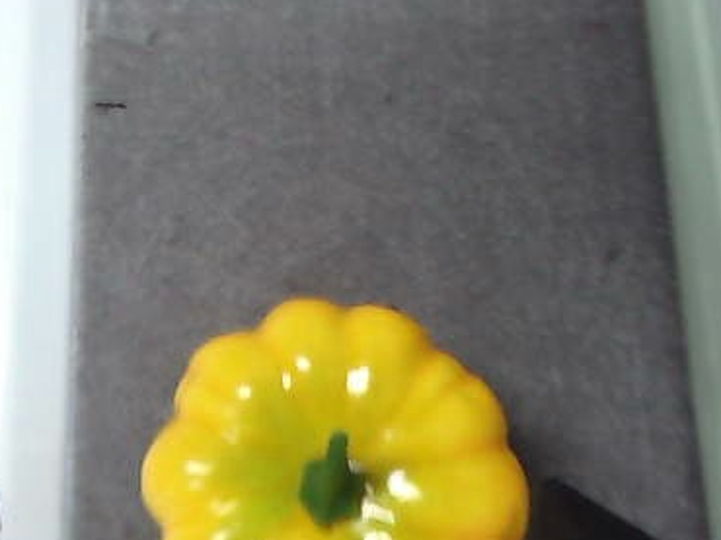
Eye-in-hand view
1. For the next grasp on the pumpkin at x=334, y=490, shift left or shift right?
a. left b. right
b
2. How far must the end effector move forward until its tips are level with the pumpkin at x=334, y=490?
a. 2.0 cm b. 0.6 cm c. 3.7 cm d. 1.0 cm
c
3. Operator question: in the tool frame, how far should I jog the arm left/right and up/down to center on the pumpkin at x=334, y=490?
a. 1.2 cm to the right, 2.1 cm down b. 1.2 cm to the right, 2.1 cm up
a
